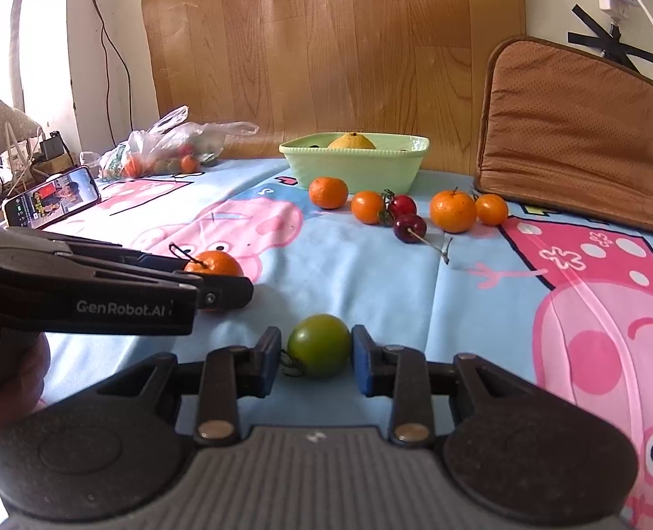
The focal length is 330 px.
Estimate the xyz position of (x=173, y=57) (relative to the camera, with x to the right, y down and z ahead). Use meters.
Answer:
(-0.314, -0.429, 0.530)

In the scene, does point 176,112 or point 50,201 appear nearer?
point 50,201

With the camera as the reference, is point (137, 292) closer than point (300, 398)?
Yes

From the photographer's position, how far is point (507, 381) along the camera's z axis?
7.0 cm

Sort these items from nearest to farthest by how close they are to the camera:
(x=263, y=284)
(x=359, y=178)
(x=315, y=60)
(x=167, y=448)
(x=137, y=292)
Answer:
1. (x=167, y=448)
2. (x=137, y=292)
3. (x=263, y=284)
4. (x=359, y=178)
5. (x=315, y=60)

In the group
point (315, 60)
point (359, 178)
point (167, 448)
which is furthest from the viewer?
point (315, 60)

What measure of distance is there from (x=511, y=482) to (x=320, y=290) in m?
0.177

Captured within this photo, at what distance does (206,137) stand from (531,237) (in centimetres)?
47.9

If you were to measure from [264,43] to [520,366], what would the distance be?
57.8cm

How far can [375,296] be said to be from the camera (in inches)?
8.13

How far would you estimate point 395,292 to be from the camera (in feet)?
0.681

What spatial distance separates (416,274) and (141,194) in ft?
1.219

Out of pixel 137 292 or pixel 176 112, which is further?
pixel 176 112

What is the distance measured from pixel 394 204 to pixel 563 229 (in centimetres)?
18.4

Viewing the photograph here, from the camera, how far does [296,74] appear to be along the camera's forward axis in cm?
47.9

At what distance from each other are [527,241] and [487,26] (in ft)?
1.082

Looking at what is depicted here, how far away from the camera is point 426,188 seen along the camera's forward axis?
1.234 feet

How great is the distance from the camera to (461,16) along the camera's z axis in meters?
0.339

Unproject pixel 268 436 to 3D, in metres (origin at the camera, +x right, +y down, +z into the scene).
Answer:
(-0.011, 0.033, 0.057)

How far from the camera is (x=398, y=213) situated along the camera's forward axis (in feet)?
0.861

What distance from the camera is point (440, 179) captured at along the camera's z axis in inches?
16.50

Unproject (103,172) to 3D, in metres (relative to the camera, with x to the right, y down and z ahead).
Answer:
(-0.409, -0.170, 0.489)

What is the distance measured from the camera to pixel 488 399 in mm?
63
